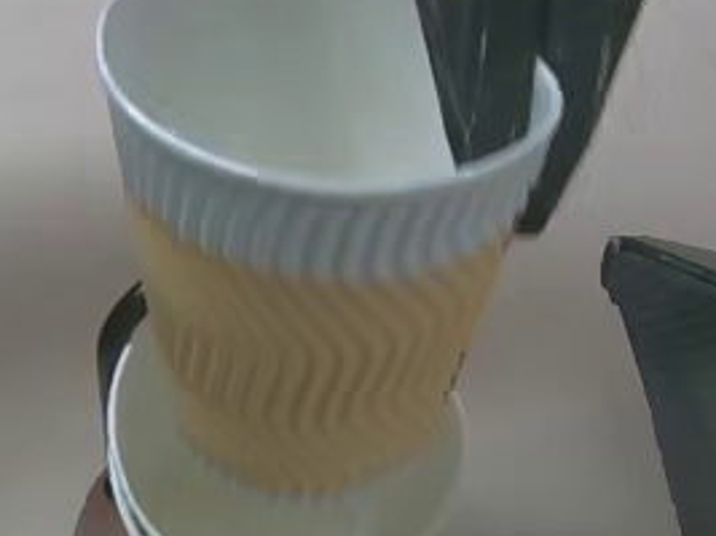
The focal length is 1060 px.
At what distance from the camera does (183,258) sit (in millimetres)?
161

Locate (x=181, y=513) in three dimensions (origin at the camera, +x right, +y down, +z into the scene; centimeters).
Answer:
(-3.5, 4.8, 20.9)

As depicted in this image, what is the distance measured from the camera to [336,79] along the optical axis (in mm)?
184

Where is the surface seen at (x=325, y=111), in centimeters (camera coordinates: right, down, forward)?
(-0.6, -2.8, 18.7)

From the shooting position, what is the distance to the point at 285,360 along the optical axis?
17.0 centimetres

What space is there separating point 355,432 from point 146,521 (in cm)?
5.0

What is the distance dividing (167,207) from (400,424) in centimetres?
6.4

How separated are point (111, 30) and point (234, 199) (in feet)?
0.118

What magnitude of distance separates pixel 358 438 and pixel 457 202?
0.061 meters

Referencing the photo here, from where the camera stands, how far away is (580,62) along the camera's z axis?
16.2 centimetres

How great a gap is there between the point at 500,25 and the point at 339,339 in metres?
0.052

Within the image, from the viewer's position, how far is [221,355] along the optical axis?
17.6 centimetres

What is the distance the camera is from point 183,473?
212mm

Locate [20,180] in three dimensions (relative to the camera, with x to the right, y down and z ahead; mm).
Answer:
(-119, -30, 363)

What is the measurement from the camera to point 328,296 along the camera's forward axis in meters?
0.156

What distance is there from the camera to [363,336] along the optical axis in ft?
0.542

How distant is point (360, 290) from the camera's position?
0.511 feet
